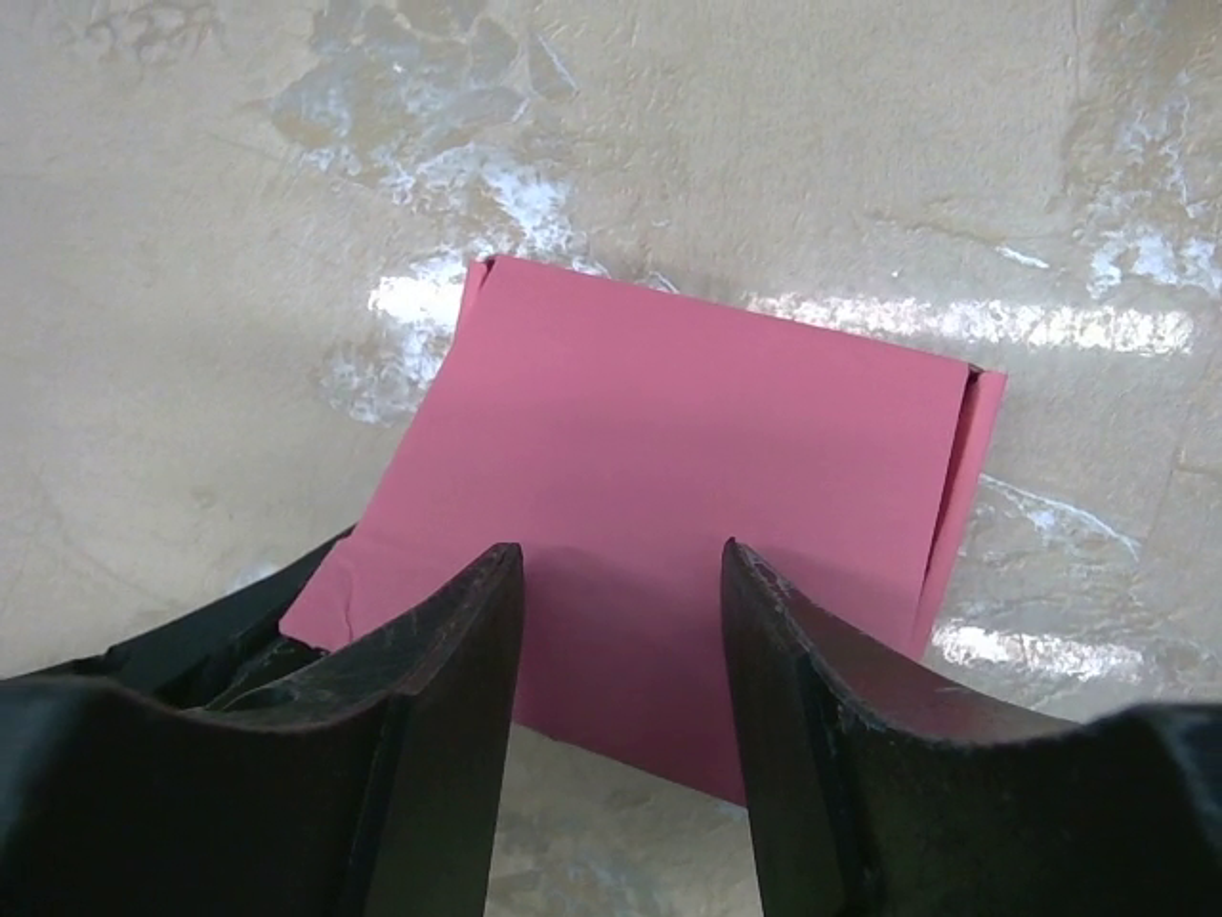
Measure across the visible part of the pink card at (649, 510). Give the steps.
True size ≈ 12.2 cm
Edges: (414, 424), (934, 614)
Size in pixels = √((934 − 414)² + (614 − 424)²) = 554 px
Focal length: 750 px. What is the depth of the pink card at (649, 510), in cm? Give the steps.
Depth = focal length × true size / size in pixels = 750 × 12.2 / 554 = 16.5 cm
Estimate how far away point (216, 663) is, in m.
0.144
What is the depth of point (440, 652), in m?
0.090
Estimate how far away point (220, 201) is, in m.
0.238
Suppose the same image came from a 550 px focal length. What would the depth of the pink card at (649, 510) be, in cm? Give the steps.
Depth = focal length × true size / size in pixels = 550 × 12.2 / 554 = 12.1 cm
